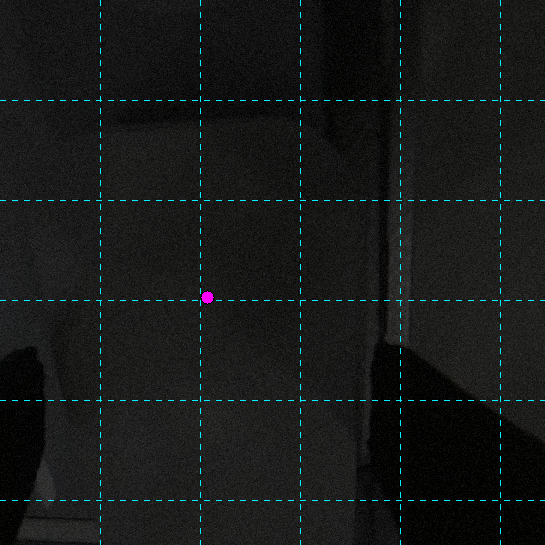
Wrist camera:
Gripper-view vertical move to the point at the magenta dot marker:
Up
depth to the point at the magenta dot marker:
11 cm
